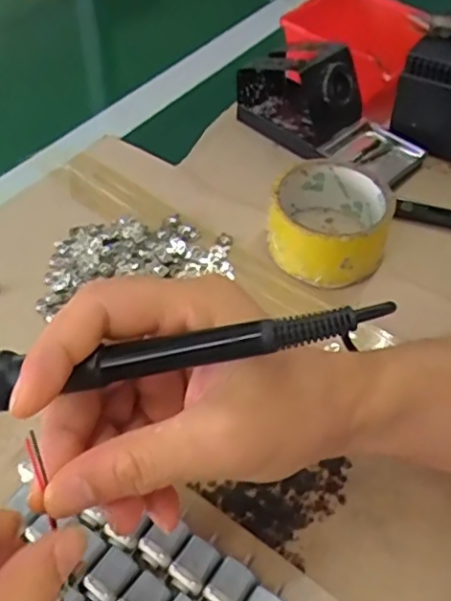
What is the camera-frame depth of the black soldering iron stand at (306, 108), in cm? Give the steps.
Edge pixels: (237, 102), (361, 102)
True size parallel to the image plane ≈ 11.0 cm
Apparent size = 361 − 237 = 124 px
Focal length ≈ 610 px
Distance from the camera = focal length × true size / apparent size = 610 × 11.0 / 124 = 54.1 cm
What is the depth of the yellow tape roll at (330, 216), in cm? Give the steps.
Edge pixels: (330, 160), (330, 288)
True size parallel to the image plane ≈ 9.3 cm
Apparent size = 288 − 160 = 128 px
Distance from the camera = focal length × true size / apparent size = 610 × 9.3 / 128 = 44.3 cm
